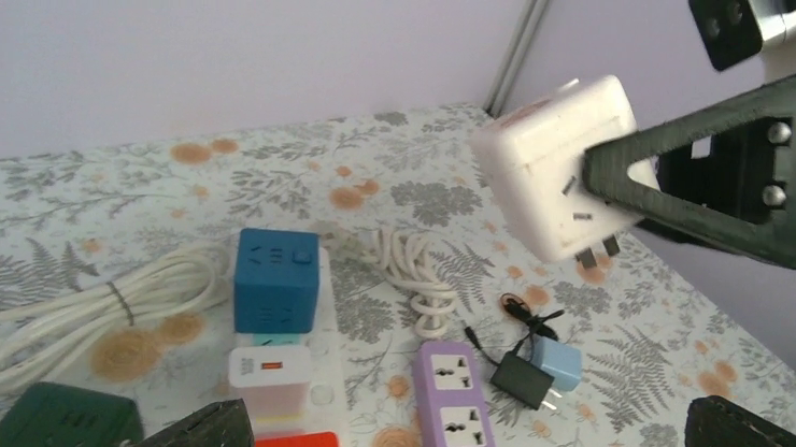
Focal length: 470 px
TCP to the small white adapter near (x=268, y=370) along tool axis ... 16.5 centimeters
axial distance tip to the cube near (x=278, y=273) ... 22.9 centimeters
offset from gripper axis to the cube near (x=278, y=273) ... 13.5 centimeters left / 8.3 centimeters down
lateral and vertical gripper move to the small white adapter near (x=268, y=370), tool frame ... 12.4 centimeters left / 12.0 centimeters down
